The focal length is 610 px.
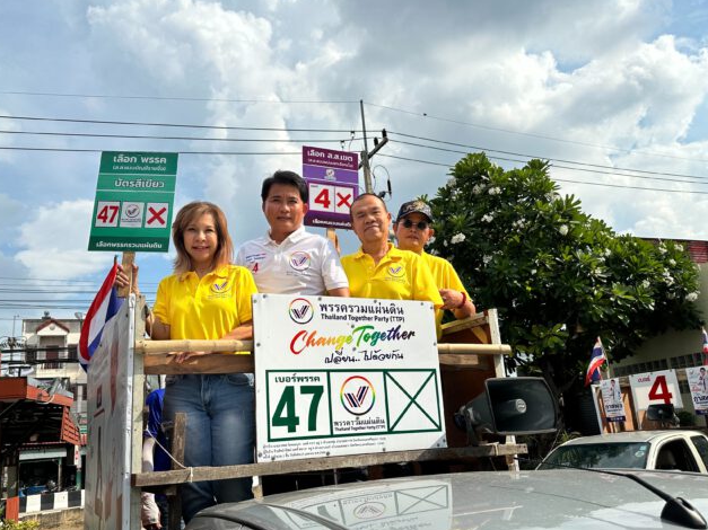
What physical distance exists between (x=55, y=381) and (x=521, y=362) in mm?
10528

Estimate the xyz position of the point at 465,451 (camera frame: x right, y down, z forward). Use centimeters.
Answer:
(53, 89, 287)

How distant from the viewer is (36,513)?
21.1 m

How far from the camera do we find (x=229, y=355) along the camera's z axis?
9.04 feet

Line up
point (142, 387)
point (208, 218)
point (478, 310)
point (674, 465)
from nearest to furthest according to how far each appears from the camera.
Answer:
1. point (142, 387)
2. point (208, 218)
3. point (674, 465)
4. point (478, 310)

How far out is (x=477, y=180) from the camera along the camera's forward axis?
14711mm

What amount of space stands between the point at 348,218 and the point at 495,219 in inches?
295

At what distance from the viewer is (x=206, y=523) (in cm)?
197

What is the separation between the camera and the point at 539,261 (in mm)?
13459

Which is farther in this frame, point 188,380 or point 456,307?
point 456,307

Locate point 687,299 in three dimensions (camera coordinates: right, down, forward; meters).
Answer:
(8.20, 0.85, 15.00)

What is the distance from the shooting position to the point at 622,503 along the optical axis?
149cm

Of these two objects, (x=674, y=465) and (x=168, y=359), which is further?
(x=674, y=465)

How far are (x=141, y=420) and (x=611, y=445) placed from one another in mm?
6651

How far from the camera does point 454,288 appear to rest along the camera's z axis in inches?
169

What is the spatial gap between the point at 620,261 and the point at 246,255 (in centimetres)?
1285

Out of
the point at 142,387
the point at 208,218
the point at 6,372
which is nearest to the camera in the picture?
the point at 142,387

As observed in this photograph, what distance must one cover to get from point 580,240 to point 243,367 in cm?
1261

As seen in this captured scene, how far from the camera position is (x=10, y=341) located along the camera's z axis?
40758 mm

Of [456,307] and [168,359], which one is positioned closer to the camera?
[168,359]

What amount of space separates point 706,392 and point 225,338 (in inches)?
392

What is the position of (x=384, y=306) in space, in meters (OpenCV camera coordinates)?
(0.15, 0.20, 2.97)

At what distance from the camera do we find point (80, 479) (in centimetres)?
4433
